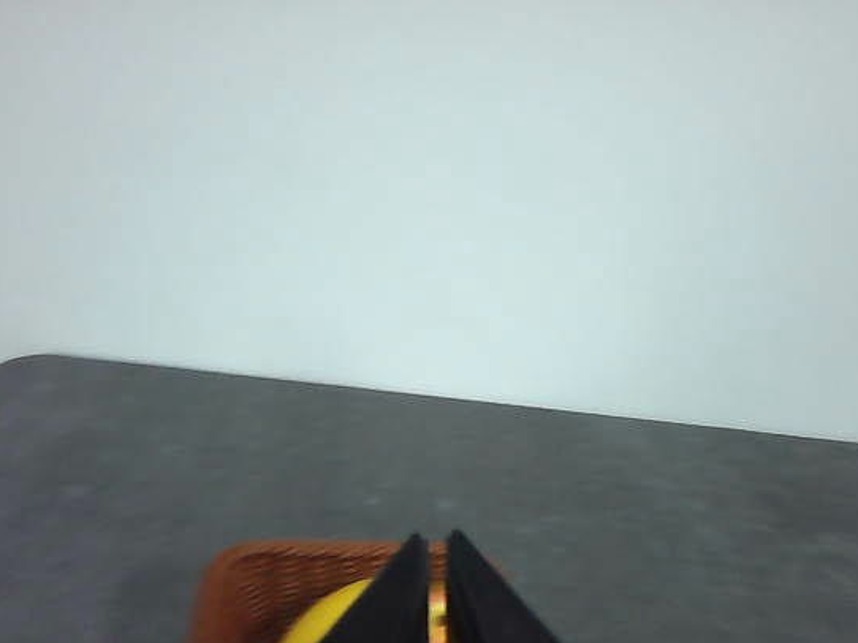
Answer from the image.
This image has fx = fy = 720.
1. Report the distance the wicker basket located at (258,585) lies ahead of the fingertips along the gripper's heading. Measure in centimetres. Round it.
approximately 28 centimetres
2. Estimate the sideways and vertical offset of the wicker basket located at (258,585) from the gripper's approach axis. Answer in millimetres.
left: 115 millimetres and down: 211 millimetres
